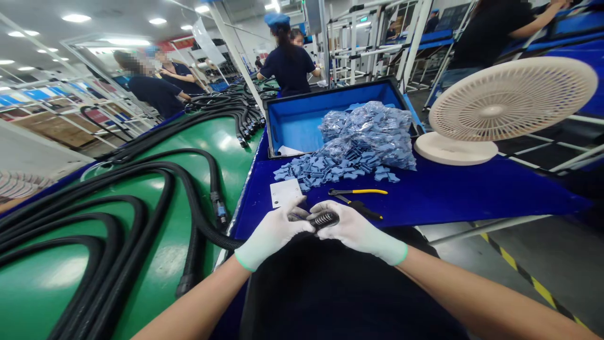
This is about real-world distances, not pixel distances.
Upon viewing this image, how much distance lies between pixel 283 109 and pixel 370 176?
2.247 ft

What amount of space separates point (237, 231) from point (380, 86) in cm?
99.0

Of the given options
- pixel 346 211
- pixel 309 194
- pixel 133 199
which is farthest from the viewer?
pixel 133 199

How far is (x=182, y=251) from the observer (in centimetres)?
46.0

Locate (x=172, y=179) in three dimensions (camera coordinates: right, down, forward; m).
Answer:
(-0.687, 0.067, 0.759)

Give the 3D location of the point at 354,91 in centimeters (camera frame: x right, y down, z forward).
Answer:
(23.8, -51.3, 73.7)

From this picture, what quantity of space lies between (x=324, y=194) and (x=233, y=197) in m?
0.375

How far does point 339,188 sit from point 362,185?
0.075m

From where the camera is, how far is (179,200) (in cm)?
65.2

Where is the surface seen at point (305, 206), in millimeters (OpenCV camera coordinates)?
(-4, 139, 424)

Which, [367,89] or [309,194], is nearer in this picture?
[309,194]

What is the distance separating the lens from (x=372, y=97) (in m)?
0.776

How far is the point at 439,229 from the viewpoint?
42.62 inches

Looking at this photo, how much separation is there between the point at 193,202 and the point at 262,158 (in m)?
0.364

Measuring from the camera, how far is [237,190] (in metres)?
0.635

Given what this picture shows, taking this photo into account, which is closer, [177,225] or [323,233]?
[323,233]

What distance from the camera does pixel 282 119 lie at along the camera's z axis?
888mm

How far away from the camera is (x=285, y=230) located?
0.960 feet

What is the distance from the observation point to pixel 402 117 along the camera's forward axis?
0.458 m

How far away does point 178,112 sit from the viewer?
2.024m

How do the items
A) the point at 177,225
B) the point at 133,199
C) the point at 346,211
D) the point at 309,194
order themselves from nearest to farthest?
the point at 346,211 → the point at 309,194 → the point at 177,225 → the point at 133,199

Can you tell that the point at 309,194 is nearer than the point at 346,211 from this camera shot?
No

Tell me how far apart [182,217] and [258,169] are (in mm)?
384
